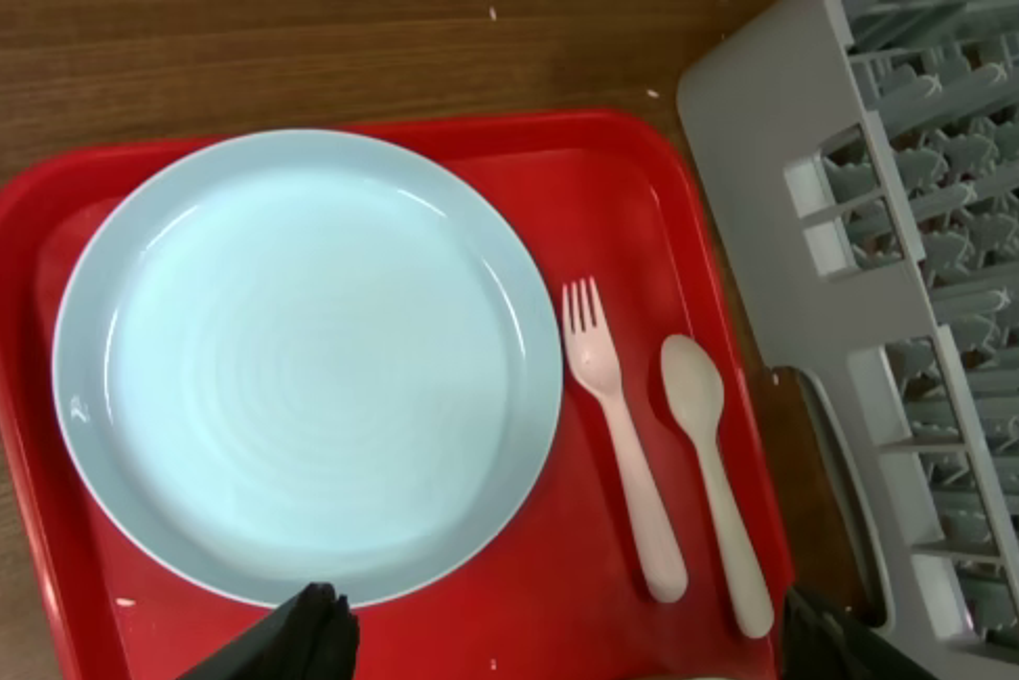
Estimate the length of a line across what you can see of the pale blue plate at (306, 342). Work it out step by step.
True size ~ 18.4 cm
Edge pixels: (53, 367), (559, 367)
Size in pixels = 559 - 53 = 506 px
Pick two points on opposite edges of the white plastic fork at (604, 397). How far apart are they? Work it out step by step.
True size ~ 15.6 cm
Edge pixels: (570, 286), (669, 601)
Size in pixels = sqrt((669 - 570)**2 + (601 - 286)**2) = 330 px
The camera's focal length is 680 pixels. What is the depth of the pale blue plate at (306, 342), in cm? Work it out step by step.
Depth = focal length * true size / size in pixels = 680 * 18.4 / 506 = 24.7 cm
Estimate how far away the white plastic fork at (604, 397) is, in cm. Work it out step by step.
Depth = focal length * true size / size in pixels = 680 * 15.6 / 330 = 32.1 cm
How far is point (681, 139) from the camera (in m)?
0.365
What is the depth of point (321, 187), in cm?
27.6
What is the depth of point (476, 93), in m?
0.321
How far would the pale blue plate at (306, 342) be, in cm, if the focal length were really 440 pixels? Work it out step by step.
Depth = focal length * true size / size in pixels = 440 * 18.4 / 506 = 16.0 cm
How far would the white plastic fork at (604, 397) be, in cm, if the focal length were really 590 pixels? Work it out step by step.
Depth = focal length * true size / size in pixels = 590 * 15.6 / 330 = 27.9 cm
